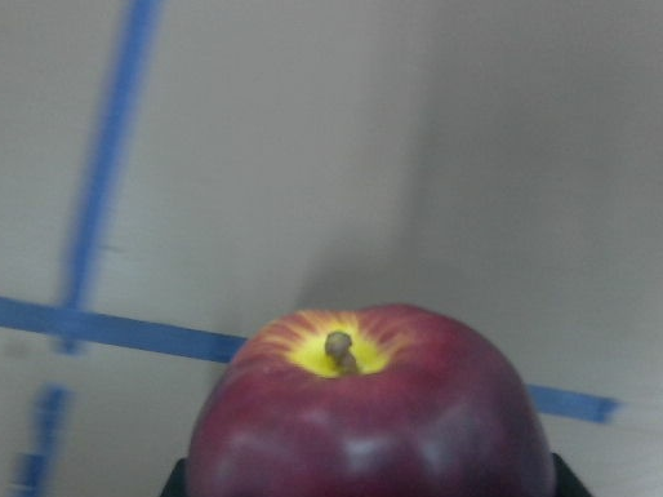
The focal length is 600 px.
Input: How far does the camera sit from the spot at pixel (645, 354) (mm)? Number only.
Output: 234
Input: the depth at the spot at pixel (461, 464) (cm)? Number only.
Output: 13
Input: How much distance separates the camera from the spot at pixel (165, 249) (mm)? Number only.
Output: 198
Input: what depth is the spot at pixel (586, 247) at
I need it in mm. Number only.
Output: 226
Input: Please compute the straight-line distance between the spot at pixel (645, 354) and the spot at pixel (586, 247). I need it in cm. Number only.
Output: 5
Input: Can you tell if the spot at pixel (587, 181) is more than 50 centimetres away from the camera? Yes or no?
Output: no
